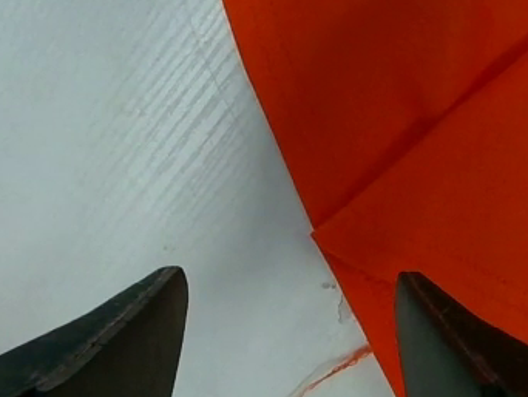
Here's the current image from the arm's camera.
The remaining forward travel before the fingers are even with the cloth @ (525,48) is 0.072 meters.
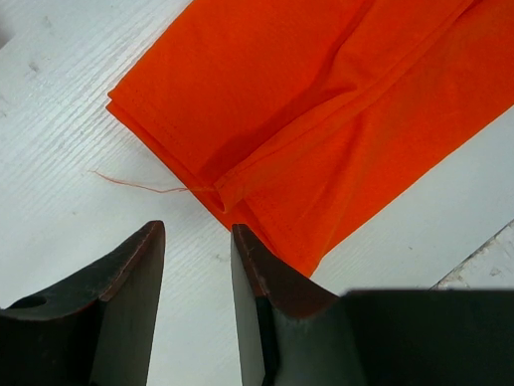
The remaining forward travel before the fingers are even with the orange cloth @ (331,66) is 0.146 meters.
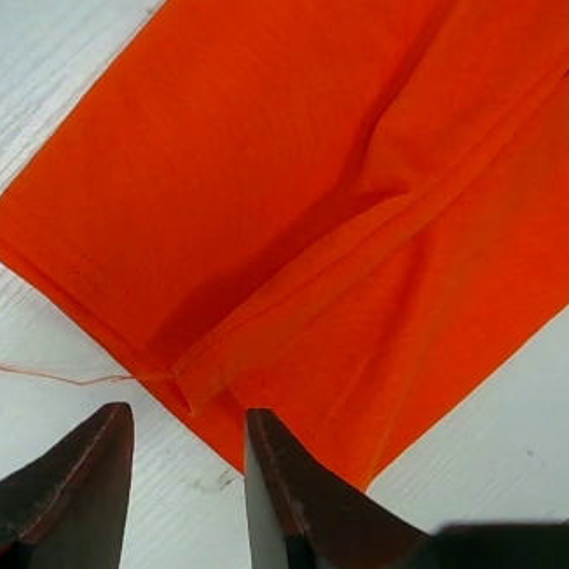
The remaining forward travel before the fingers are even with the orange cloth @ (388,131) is 0.146 meters.
